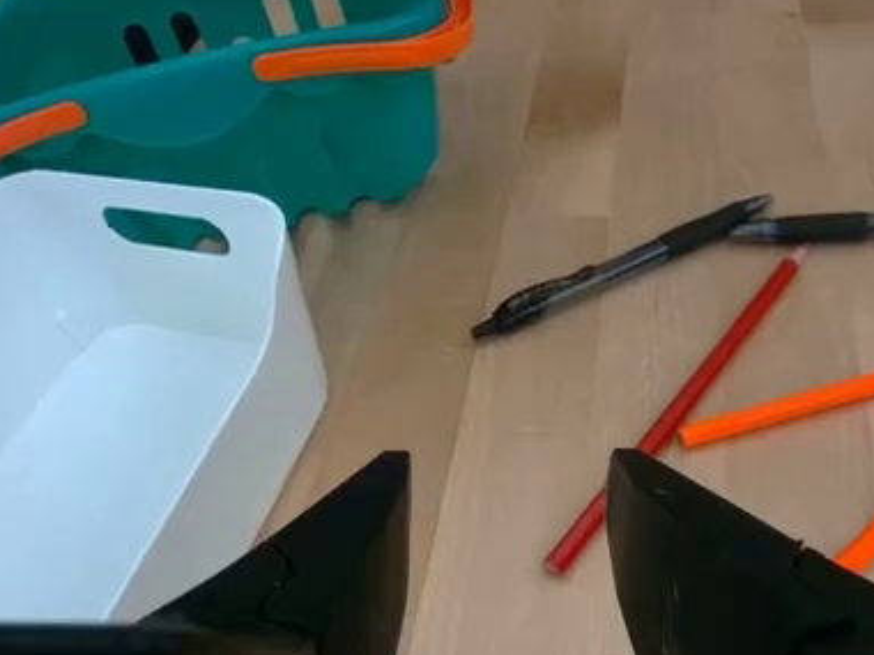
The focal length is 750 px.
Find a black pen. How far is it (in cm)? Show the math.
Position in the image: (543, 297)
Endpoints: (473, 330), (771, 197)
Span in pixels = √((771 - 473)² + (330 - 197)²) = 326 px
Actual span ≈ 14.2 cm
Depth = focal length × actual span / span in pixels = 750 × 14.2 / 326 = 32.7 cm
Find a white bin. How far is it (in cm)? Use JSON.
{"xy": [12, 453], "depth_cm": 29.5}
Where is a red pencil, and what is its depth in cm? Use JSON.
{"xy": [580, 534], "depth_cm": 24.1}
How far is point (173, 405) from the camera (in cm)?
30.0
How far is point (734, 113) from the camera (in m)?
0.367
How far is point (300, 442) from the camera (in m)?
0.270
